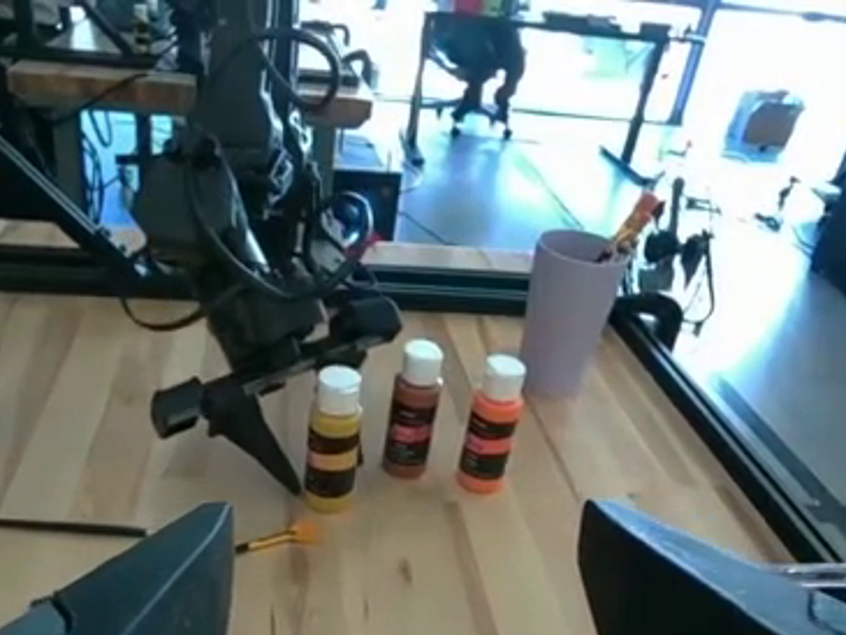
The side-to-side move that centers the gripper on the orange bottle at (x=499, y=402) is 0.087m right.
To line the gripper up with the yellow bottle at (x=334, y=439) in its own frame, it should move 0.023m left and 0.132m down.
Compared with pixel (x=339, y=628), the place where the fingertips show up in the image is higher.
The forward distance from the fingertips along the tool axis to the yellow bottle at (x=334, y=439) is 0.350m.
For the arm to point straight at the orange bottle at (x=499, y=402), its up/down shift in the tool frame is 0.117m down.
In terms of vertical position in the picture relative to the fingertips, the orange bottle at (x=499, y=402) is further up.
